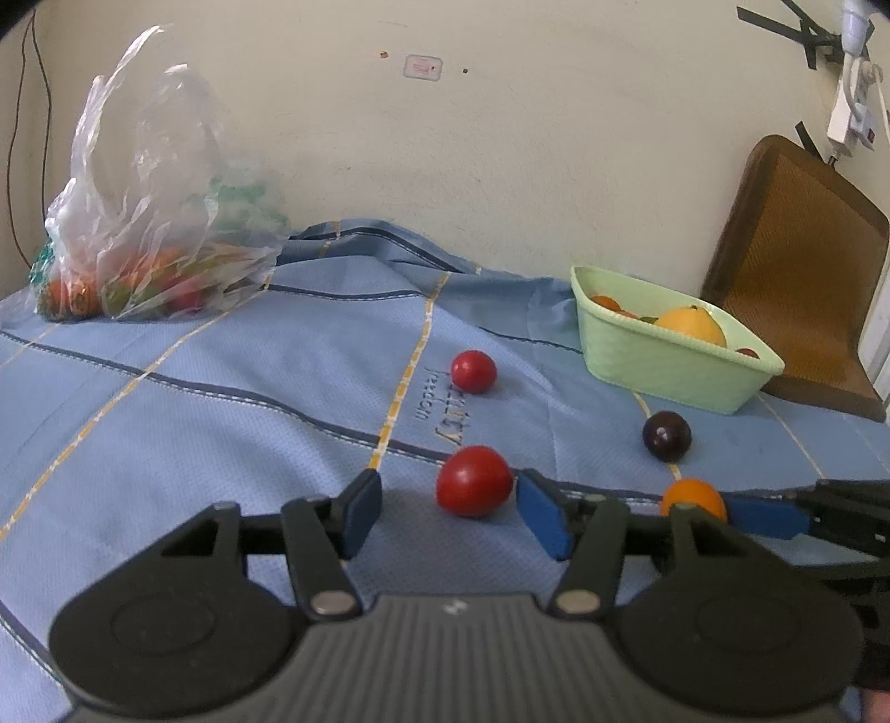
Taking horizontal pixel position as a number rising toward the right, does the large yellow fruit seen at column 687, row 320 score lower than the red tomato seen at column 474, row 483?

No

Rotate the picture 90 degrees clockwise. Does the red tomato seen at column 474, row 483 end up above or below the large yellow fruit seen at column 687, row 320?

Above

Switching sharp focus from the large yellow fruit seen at column 687, row 320 to the red tomato seen at column 474, row 483, should the focus distance move nearer or farther?

Nearer

